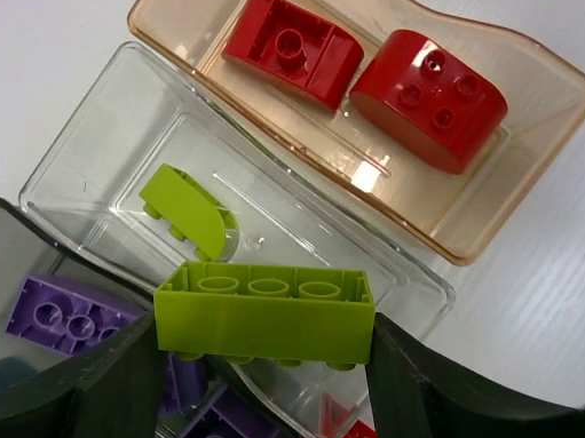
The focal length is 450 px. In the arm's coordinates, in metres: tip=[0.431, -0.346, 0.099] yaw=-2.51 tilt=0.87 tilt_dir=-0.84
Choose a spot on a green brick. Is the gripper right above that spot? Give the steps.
Green brick: at (293, 316)
Spot straight below the gripper: (265, 321)
Gap right in the picture ≈ 0.011 m
Gap up in the picture ≈ 0.005 m
Picture right, in the arm's axes = (cos(yaw), sin(yaw)) = (cos(-2.51), sin(-2.51)) = (-0.807, -0.590)
Picture up, in the arm's axes = (-sin(yaw), cos(yaw)) = (0.590, -0.807)
Move = gap right · picture right + gap up · picture up = 0.011 · (-0.807, -0.590) + 0.005 · (0.590, -0.807) = (-0.006, -0.011) m
Goal = tip + move = (0.431, -0.346) + (-0.006, -0.011) = (0.425, -0.357) m
Length of the move = √((-0.006)² + (-0.011)²) = 0.013 m
Lined up (within 0.02 m)? 0.013 < 0.02, so yes
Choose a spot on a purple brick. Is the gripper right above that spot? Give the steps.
Purple brick: at (227, 437)
Spot straight below the gripper: (265, 321)
Gap right in the picture ≈ -0.026 m
Gap up in the picture ≈ -0.057 m
Picture right, in the arm's axes = (cos(yaw), sin(yaw)) = (cos(-2.51), sin(-2.51)) = (-0.807, -0.590)
Picture up, in the arm's axes = (-sin(yaw), cos(yaw)) = (0.590, -0.807)
Move = gap right · picture right + gap up · picture up = -0.026 · (-0.807, -0.590) + (-0.057) · (0.590, -0.807) = (-0.013, 0.061) m
Goal = tip + move = (0.431, -0.346) + (-0.013, 0.061) = (0.418, -0.285) m
Length of the move = √((-0.013)² + 0.061²) = 0.062 m
Lined up (within 0.02 m)? 0.062 ≥ 0.02, so no
